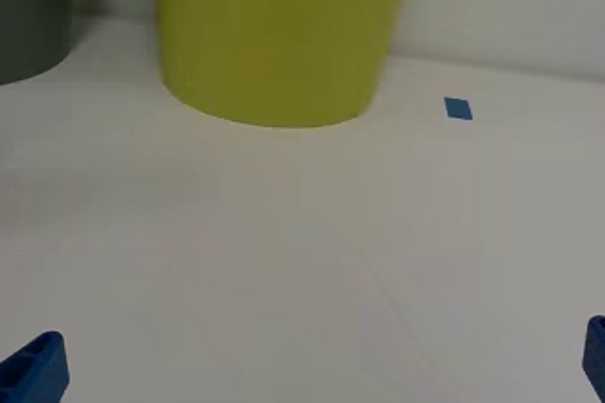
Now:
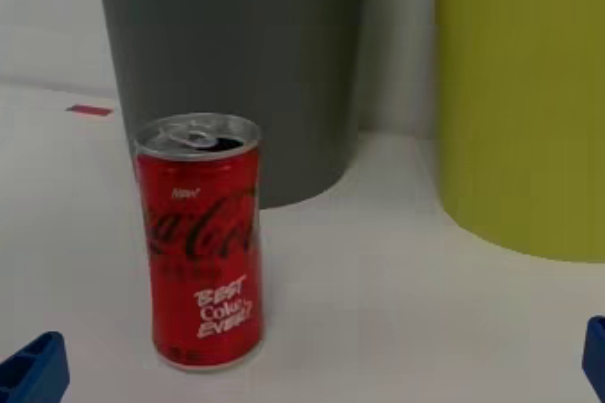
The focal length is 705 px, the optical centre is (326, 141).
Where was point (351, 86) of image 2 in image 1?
out of view
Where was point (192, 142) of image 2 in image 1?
out of view
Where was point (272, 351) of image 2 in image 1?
out of view
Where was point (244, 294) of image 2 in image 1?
out of view
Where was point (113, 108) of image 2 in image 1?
out of view
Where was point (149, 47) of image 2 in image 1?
out of view
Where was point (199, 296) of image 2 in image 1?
out of view
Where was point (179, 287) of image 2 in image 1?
out of view
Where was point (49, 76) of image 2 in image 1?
out of view
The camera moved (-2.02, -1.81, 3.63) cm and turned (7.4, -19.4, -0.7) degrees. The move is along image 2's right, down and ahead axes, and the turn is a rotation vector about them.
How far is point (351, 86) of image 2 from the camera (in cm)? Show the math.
Match in image 1: out of view, so can't triangulate
Depth by eye ≈ 48.7 cm
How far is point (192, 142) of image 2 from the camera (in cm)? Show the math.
Match in image 1: out of view, so can't triangulate
Depth by eye ≈ 29.2 cm
